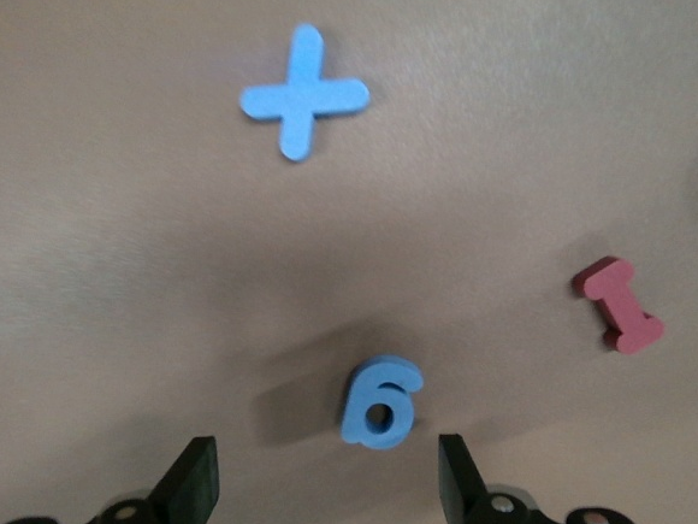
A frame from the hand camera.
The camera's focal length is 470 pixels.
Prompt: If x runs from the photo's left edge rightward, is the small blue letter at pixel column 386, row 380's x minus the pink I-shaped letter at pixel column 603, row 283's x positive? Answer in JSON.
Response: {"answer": "no"}

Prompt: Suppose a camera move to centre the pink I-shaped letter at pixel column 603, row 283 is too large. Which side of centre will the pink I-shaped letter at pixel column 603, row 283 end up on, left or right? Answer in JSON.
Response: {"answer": "left"}

